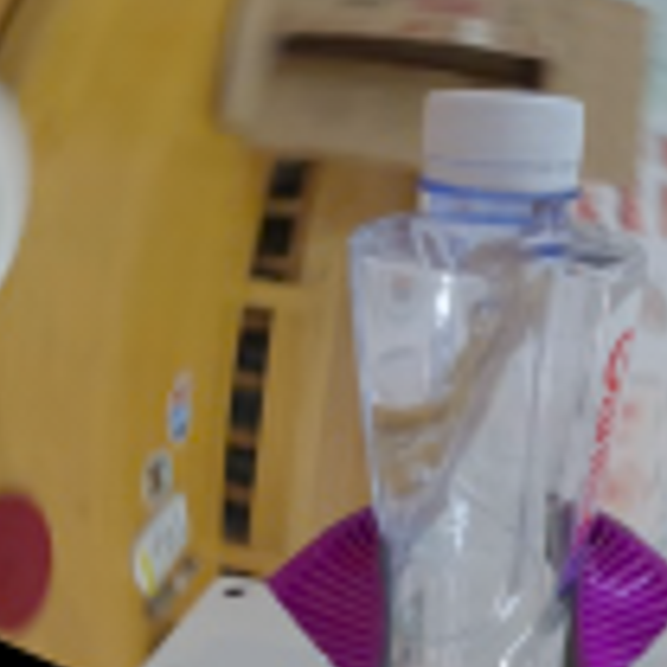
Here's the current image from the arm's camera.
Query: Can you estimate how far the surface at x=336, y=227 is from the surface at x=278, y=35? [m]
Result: 0.260
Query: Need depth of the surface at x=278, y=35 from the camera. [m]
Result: 0.537
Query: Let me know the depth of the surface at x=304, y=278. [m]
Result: 0.713
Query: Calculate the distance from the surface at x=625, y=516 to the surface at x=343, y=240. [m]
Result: 0.514
